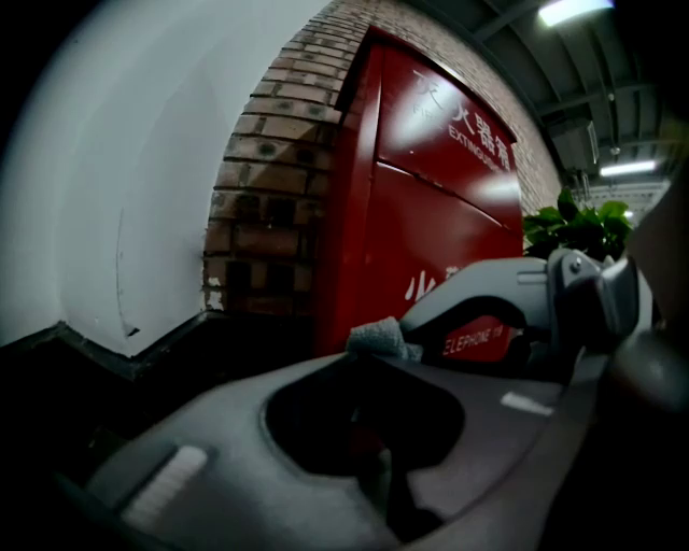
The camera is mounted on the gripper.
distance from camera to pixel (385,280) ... 12.1 centimeters
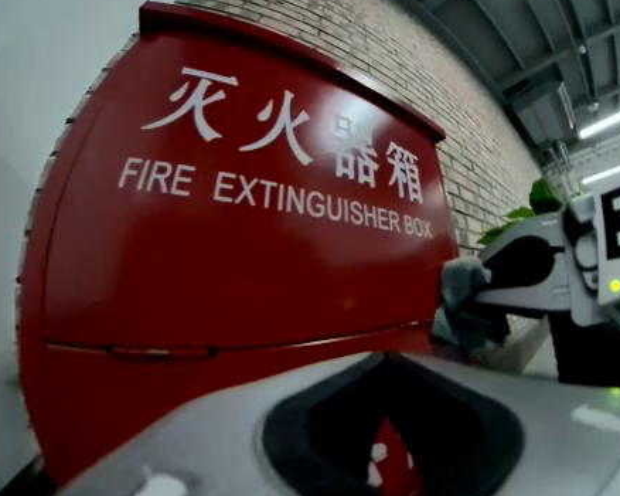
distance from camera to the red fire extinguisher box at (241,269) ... 11.4 centimeters
